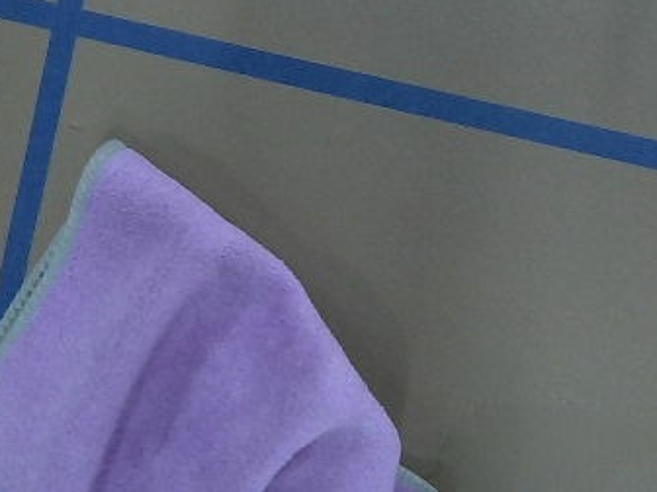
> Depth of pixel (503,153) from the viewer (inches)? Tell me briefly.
The depth is 12.6 inches.
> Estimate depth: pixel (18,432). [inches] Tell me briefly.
Its depth is about 13.1 inches.
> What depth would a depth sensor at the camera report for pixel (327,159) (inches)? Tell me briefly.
Its depth is about 13.0 inches.
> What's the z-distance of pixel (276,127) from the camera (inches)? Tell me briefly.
Maybe 13.1 inches.
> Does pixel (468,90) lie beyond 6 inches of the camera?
yes
